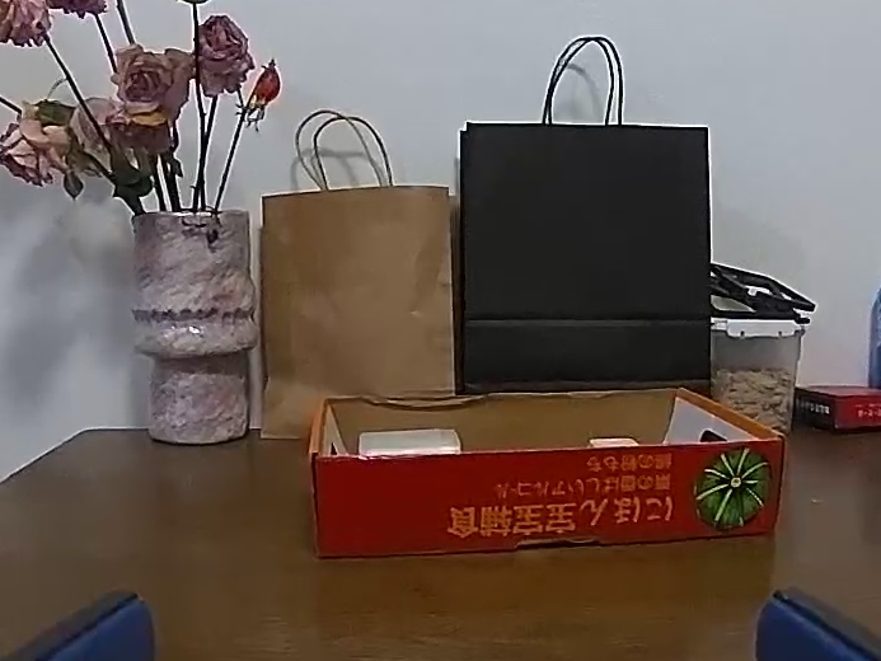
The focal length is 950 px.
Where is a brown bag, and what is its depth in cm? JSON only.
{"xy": [352, 266], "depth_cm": 100.5}
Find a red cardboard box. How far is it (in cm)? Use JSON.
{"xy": [529, 478], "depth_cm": 62.7}
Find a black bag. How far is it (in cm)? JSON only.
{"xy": [586, 225], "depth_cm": 95.6}
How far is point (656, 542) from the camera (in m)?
0.645
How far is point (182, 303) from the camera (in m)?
0.937
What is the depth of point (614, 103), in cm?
104.6
